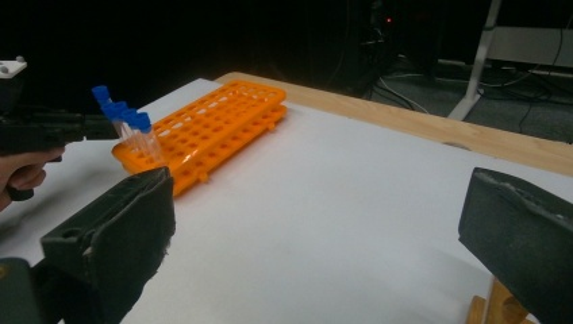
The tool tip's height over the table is 172 mm.
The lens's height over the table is 248 mm.
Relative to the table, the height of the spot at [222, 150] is 20 mm.
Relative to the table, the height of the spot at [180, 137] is 46 mm.
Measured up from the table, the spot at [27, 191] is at 44 mm.
